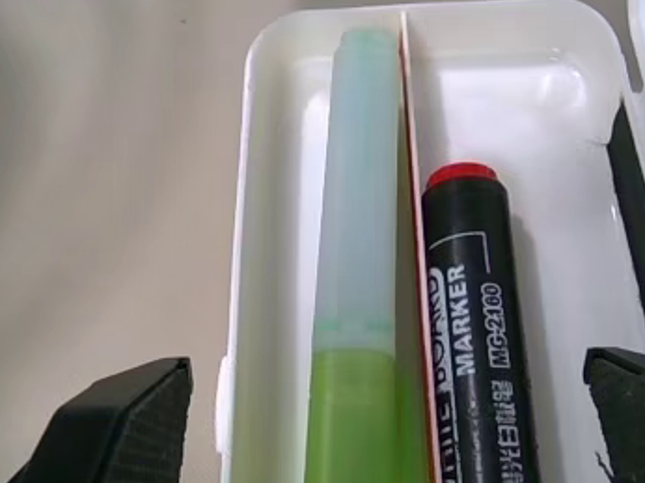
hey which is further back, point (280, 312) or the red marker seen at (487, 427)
I think point (280, 312).
